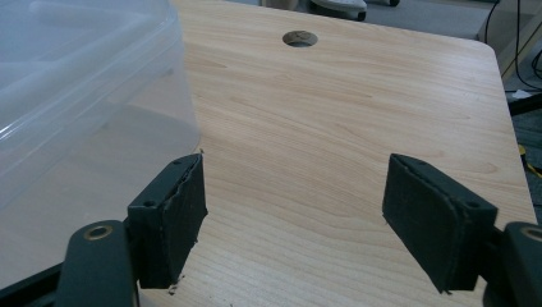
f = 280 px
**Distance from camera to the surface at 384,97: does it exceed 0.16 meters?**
Yep

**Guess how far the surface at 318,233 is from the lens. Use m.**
0.200

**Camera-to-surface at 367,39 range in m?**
0.388

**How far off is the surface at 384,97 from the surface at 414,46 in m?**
0.132

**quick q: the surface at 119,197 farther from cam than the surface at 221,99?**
Nope

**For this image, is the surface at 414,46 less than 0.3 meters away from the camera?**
Nope

